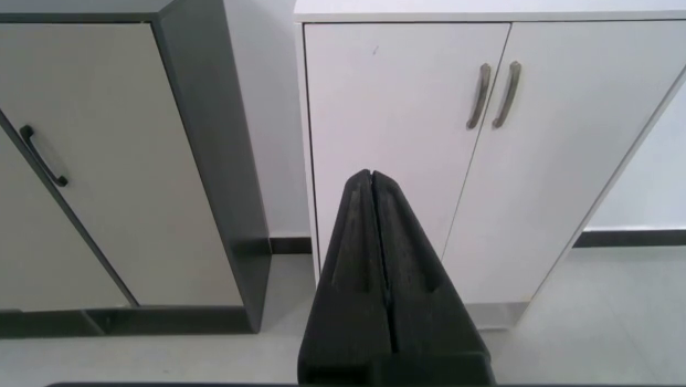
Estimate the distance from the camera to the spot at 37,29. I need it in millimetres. 424 millimetres
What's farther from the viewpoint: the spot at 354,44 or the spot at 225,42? The spot at 225,42
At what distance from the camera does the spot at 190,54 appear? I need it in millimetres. 512 millimetres
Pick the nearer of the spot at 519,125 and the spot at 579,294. The spot at 519,125
